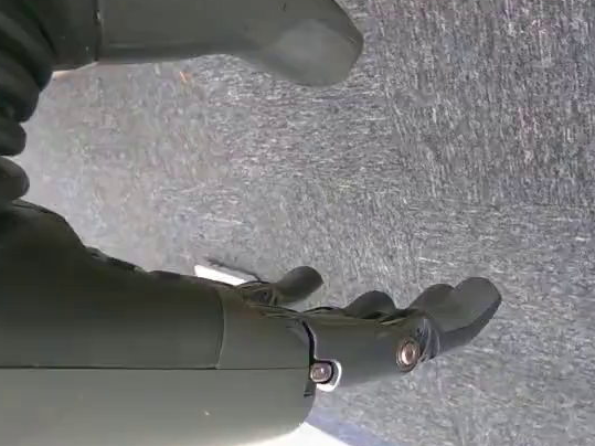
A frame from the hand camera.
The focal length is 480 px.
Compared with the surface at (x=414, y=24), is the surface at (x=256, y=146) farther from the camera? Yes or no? yes
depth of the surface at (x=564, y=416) about 76.6 centimetres
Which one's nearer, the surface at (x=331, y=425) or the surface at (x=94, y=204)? the surface at (x=331, y=425)
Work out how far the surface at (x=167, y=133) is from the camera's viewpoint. about 128.3 centimetres
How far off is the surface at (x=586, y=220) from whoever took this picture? about 59.0 centimetres
